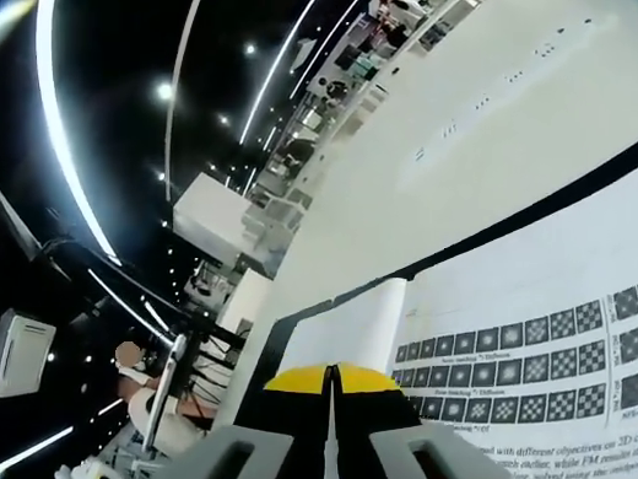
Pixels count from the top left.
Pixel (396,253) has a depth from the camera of 6.9 in.
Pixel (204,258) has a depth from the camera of 185.7 in.
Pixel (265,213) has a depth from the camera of 139.0 in.
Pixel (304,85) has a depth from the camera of 180.4 in.
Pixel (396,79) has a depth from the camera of 67.2 in.
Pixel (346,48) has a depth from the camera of 165.4 in.
